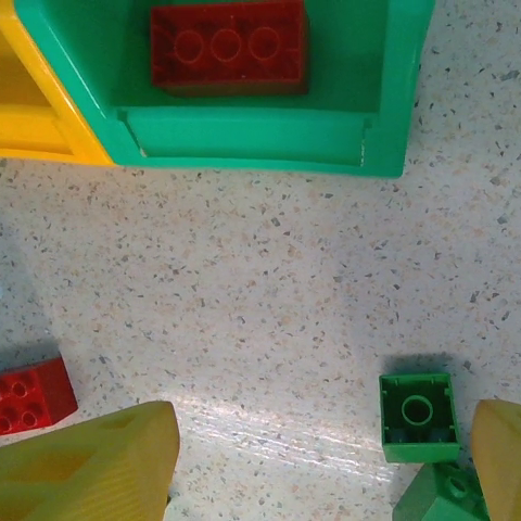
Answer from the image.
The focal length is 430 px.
If this image had been mistakenly mirrored left-to-right, on which side of the small bright green one-stud brick @ 418,413 would the red lego @ 27,398 appear, left or right? Answer: Right.
Were the small bright green one-stud brick @ 418,413 swapped with the red lego @ 27,398, would the small bright green one-stud brick @ 418,413 move toward the right side of the frame? Answer: No.
